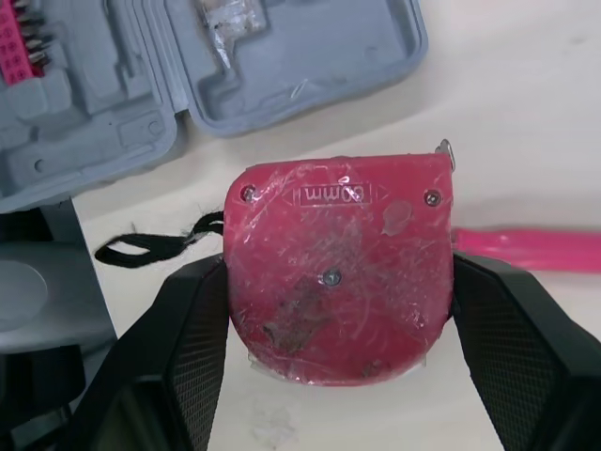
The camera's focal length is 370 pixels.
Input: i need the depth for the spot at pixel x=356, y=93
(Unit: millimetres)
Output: 196 mm
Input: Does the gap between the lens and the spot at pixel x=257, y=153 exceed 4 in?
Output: Yep
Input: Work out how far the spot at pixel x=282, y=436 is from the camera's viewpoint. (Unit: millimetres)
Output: 219 mm
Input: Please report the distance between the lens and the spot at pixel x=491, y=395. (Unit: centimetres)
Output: 7.7 cm
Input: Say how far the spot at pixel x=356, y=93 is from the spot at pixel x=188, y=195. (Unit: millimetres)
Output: 112 mm
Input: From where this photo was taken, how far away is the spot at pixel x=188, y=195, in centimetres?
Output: 21.8 cm
